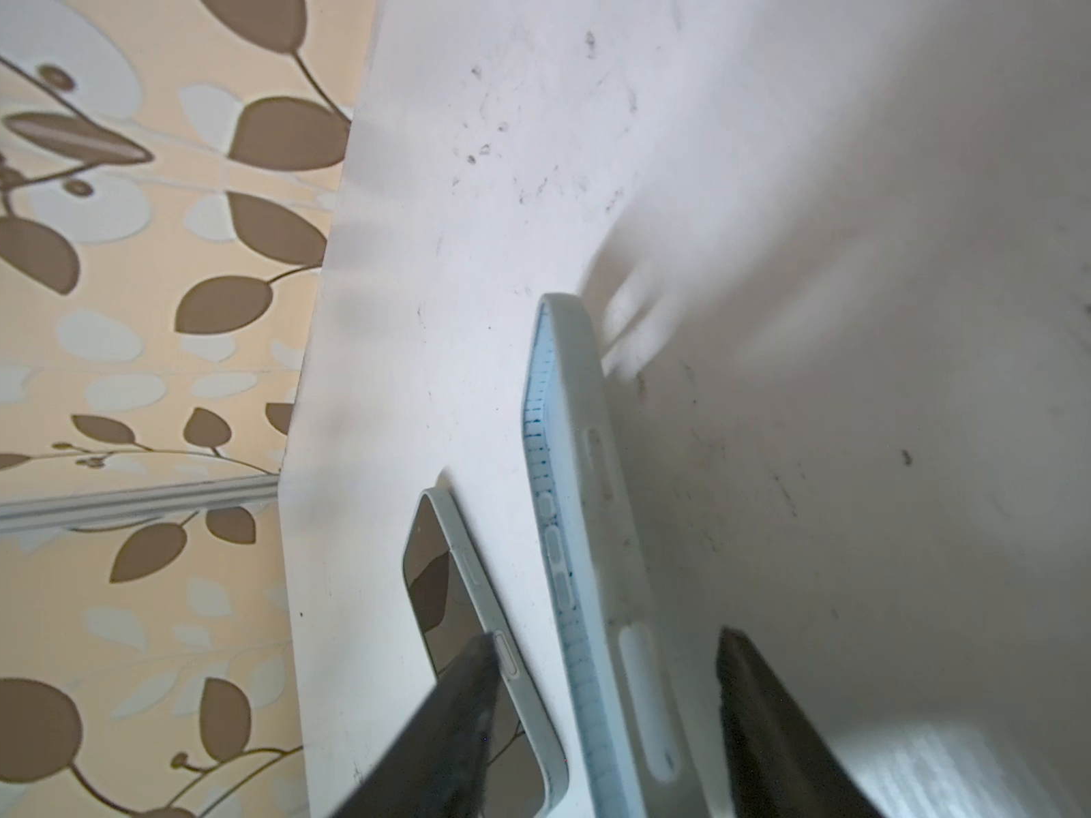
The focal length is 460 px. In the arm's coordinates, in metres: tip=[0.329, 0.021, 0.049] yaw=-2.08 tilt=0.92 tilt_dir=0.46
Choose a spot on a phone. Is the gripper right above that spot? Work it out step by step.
Phone: at (455, 606)
Going straight down, the gripper lands at: (720, 603)
Gap right in the image ≈ -0.148 m
Gap up in the image ≈ -0.045 m
Image right, in the arm's axes = (cos(yaw), sin(yaw)) = (cos(-2.08), sin(-2.08)) = (-0.487, -0.873)
Image up, in the arm's axes = (-sin(yaw), cos(yaw)) = (0.873, -0.487)
Move = gap right × image right + gap up × image up = -0.148 × (-0.487, -0.873) + (-0.045) × (0.873, -0.487) = (0.033, 0.151) m
Target = tip + move = (0.329, 0.021) + (0.033, 0.151) = (0.362, 0.172) m
Length of the move = √(0.033² + 0.151²) = 0.155 m
Lined up (within 0.02 m)? 0.155 ≥ 0.02, so no
